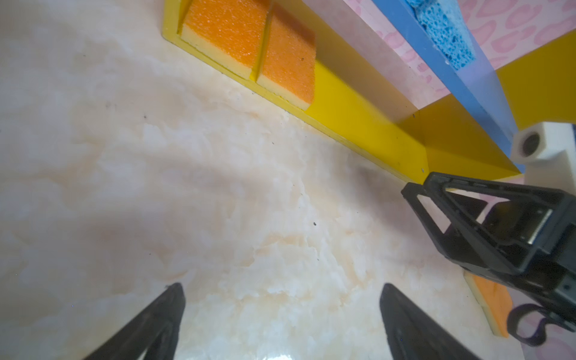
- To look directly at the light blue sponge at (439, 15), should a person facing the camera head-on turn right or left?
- left
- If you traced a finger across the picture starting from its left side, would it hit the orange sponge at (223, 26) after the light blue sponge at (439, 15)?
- no
